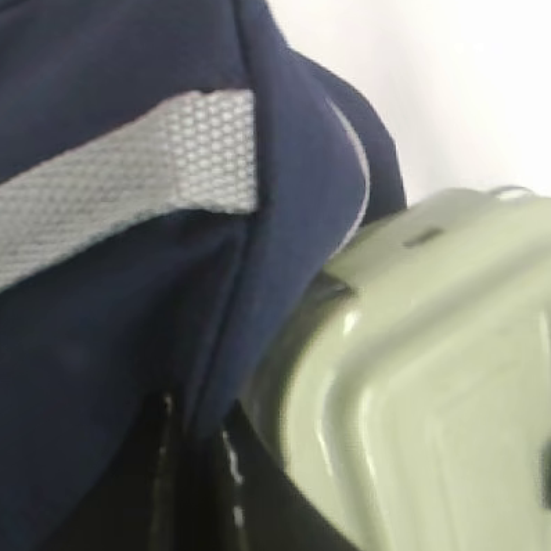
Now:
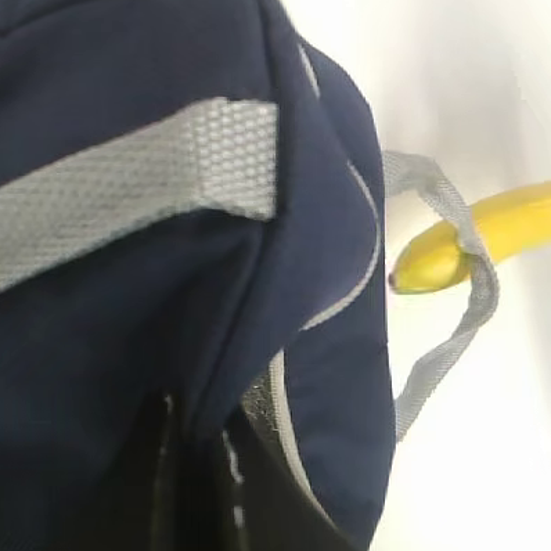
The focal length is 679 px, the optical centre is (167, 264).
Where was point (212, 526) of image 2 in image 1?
on the gripper
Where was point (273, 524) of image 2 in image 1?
on the gripper
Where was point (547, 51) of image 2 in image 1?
[470, 21]
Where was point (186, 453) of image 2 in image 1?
on the gripper
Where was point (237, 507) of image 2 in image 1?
on the gripper
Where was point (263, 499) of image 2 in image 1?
on the gripper
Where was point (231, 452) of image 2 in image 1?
on the gripper
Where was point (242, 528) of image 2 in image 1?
on the gripper
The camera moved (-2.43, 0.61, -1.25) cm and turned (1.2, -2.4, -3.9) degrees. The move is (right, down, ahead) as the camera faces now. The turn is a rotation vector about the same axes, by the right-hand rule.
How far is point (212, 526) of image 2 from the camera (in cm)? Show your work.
Match in image 1: it moves with the camera, so can't triangulate
Depth ≈ 8.8 cm
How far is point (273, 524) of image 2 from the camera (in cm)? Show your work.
Match in image 1: it moves with the camera, so can't triangulate
Depth ≈ 7.7 cm
